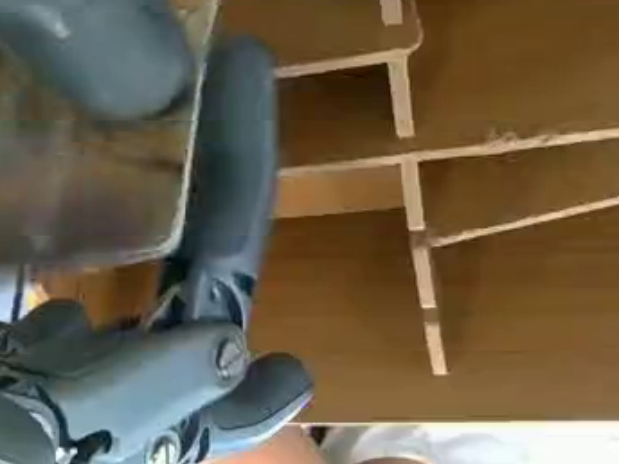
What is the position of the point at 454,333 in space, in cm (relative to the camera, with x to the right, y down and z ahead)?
(3.7, 2.7, 22.3)

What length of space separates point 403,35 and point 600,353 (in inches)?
4.37

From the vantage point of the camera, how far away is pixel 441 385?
21.9 cm

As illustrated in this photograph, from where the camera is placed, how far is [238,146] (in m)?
0.13

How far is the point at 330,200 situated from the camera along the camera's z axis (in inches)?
9.34

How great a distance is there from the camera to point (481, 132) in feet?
0.53

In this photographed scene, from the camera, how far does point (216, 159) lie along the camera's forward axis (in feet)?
0.42

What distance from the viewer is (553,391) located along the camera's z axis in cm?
21.4

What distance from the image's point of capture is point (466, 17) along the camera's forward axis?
17.4cm

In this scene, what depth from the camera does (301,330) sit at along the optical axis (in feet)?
0.76

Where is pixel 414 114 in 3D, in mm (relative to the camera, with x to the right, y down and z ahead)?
(21, -24, 166)
